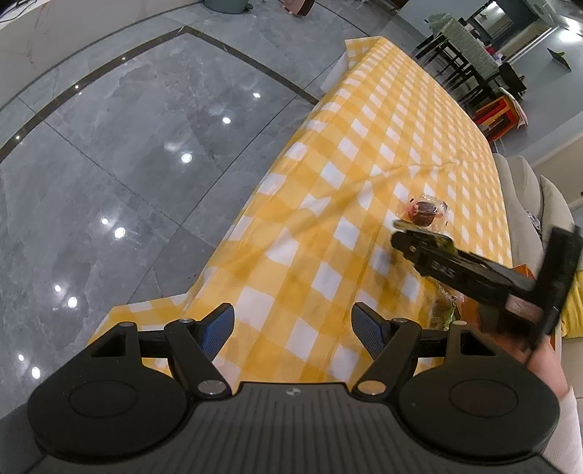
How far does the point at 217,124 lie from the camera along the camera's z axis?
0.748 m

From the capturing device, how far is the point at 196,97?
0.746m

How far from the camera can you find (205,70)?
804mm

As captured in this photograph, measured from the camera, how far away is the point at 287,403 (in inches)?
2.07

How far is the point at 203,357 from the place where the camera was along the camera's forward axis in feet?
0.240

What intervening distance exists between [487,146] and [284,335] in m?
1.021

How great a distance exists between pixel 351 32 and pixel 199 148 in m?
1.791

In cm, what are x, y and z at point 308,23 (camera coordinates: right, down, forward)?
(10.3, -143.7, 134.5)

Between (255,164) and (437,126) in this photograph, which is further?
(255,164)

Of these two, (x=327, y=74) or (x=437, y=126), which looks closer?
(x=437, y=126)

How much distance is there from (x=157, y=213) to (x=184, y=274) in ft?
0.527

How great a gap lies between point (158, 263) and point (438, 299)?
0.546 metres

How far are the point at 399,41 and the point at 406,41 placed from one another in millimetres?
301

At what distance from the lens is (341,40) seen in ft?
4.719

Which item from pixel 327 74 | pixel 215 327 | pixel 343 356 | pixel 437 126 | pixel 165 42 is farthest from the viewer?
pixel 327 74

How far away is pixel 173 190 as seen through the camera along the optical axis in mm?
624

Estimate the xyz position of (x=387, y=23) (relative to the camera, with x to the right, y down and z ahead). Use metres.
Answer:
(1.238, -2.860, 2.504)

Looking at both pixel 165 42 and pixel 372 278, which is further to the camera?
pixel 165 42

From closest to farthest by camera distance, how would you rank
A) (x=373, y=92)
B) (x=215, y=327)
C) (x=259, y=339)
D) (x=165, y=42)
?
(x=215, y=327) → (x=259, y=339) → (x=373, y=92) → (x=165, y=42)

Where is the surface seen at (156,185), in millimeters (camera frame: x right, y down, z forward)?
(-339, -145, 606)

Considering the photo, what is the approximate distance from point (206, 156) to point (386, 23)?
11.228 feet

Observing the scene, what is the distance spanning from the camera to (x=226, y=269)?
206 millimetres

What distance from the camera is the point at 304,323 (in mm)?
221
